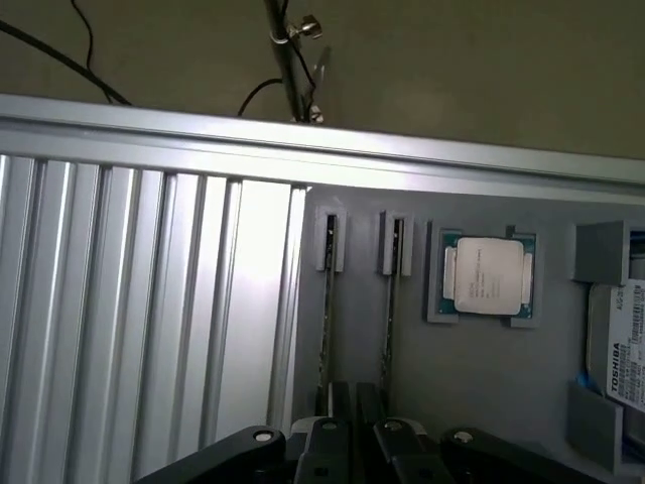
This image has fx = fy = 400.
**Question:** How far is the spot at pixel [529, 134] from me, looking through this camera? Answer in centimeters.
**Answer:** around 111.0 centimeters

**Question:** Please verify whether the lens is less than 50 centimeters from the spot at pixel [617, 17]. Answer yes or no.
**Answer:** no

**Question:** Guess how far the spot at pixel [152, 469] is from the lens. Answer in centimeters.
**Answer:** around 24.2 centimeters

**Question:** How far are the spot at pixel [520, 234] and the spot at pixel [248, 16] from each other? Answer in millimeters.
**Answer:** around 1144 millimeters

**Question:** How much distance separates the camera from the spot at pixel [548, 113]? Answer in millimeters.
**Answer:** around 1115 millimeters

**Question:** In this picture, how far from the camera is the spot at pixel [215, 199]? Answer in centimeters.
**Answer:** around 24.6 centimeters

